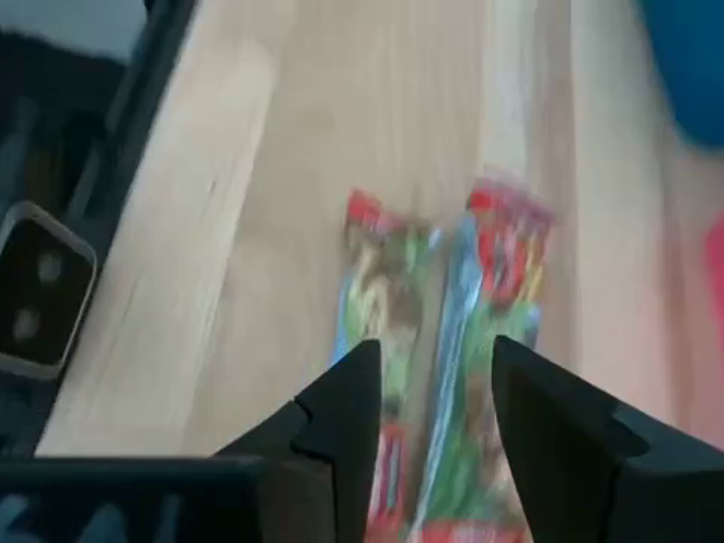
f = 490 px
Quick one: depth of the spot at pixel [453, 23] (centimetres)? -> It's about 25.4cm away.
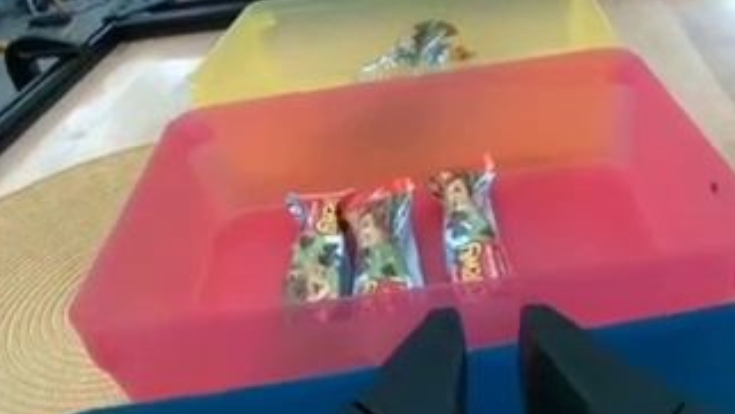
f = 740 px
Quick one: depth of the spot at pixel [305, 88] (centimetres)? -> It's about 59.7cm away.
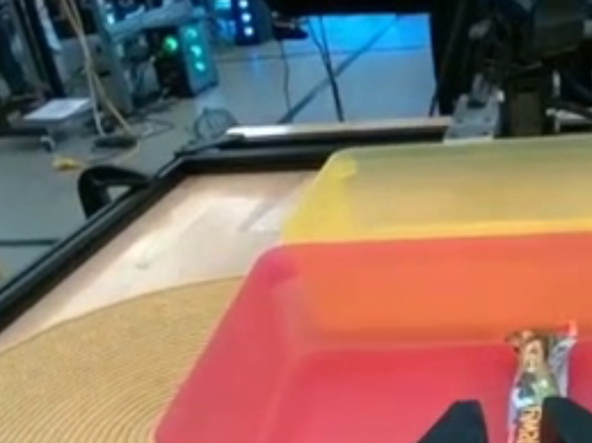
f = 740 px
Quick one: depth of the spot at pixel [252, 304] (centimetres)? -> It's about 41.2cm away.
